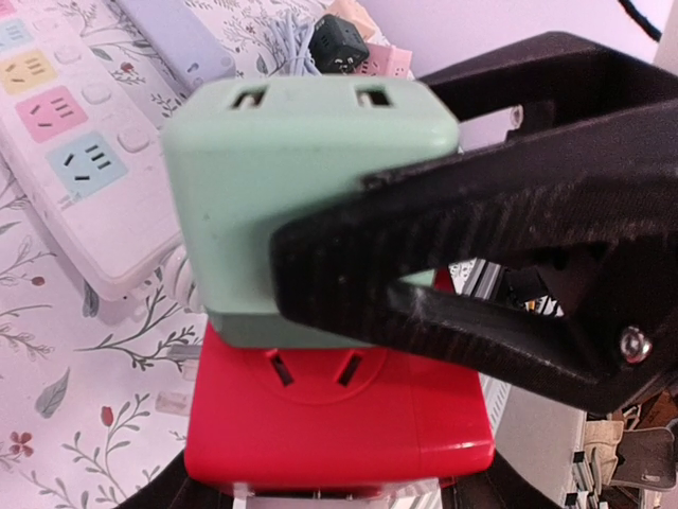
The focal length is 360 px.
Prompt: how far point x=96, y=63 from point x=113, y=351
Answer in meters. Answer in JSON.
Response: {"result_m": 0.175}

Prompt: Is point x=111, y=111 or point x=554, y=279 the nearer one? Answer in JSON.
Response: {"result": "point x=554, y=279"}

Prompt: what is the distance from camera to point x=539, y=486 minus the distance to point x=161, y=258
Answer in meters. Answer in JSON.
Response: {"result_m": 0.282}

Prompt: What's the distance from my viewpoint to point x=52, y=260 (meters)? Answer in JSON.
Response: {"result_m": 0.165}

